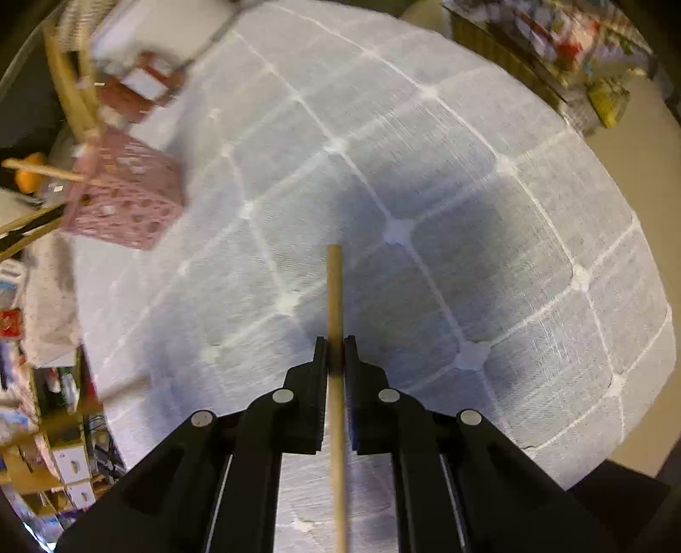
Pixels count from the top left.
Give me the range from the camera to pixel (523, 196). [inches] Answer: 4.2 inches
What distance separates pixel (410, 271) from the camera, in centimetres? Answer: 12.5 centimetres
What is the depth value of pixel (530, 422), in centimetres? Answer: 9.1 centimetres
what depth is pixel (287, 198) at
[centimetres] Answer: 15.6 centimetres
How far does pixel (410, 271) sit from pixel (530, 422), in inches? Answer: 4.1 inches
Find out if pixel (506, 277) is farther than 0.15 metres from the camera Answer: No
